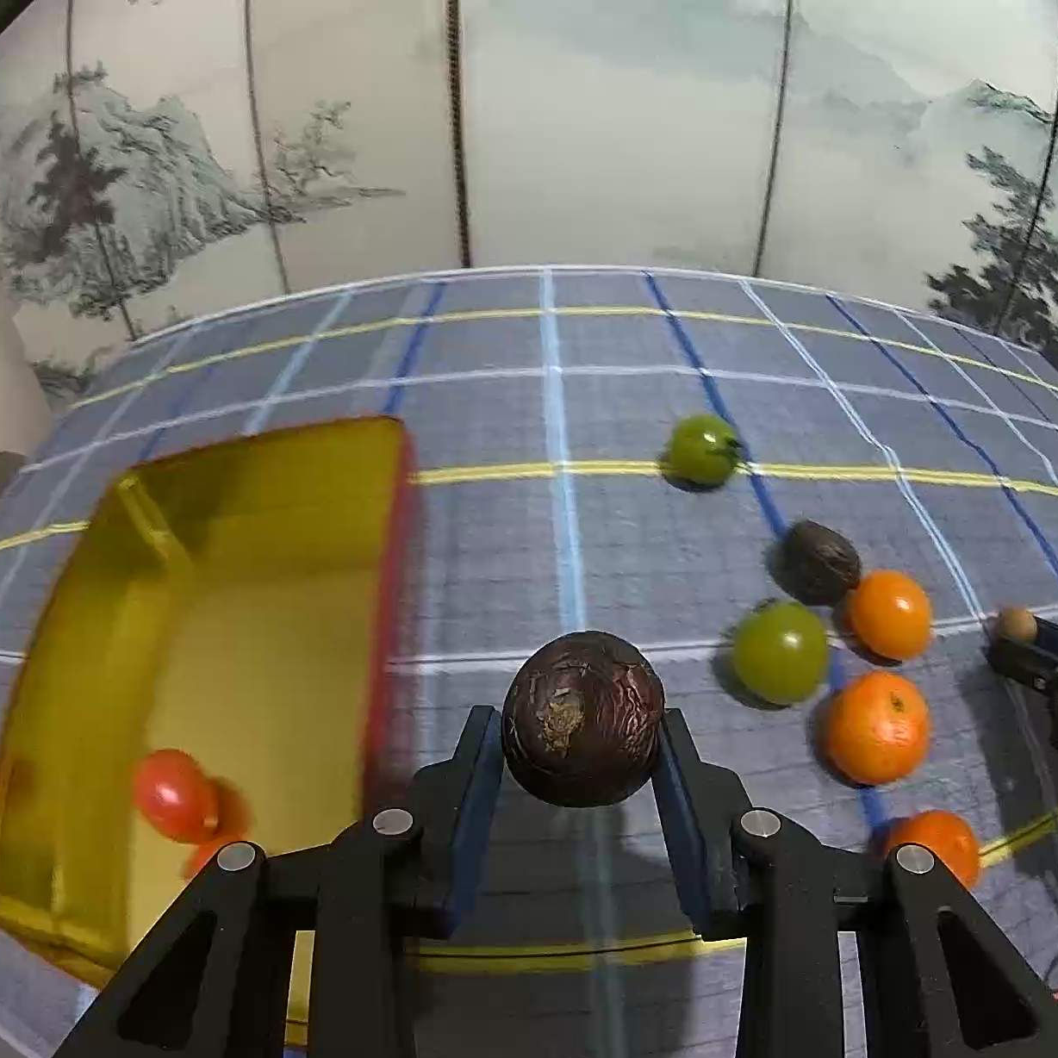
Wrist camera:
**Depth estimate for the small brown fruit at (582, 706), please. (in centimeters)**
10.8 centimeters

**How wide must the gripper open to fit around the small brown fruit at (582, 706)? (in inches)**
1.3 inches

